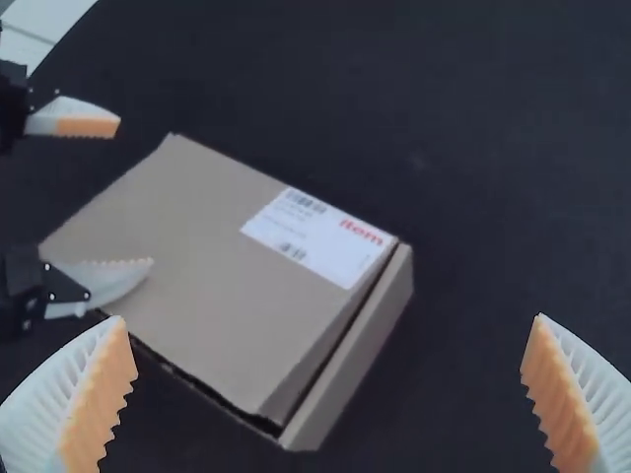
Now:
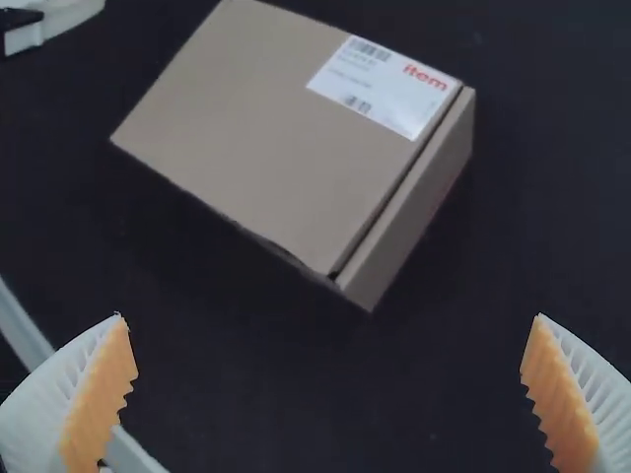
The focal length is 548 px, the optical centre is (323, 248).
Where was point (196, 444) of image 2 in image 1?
out of view
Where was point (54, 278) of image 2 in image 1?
hidden
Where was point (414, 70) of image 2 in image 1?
[350, 224]
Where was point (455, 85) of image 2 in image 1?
[390, 240]
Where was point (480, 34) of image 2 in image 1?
[424, 159]
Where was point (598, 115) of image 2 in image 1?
[545, 237]
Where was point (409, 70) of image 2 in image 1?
[345, 224]
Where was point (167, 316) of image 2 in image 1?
[129, 446]
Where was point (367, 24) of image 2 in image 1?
[310, 153]
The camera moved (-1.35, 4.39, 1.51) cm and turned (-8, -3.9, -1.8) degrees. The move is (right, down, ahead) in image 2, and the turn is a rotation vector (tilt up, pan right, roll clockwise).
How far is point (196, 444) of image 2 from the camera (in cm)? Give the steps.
In image 1: out of view, so can't triangulate
Estimated depth ≈ 34.1 cm
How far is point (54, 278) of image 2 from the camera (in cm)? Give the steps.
In image 1: hidden, so can't triangulate
Estimated depth ≈ 40.5 cm
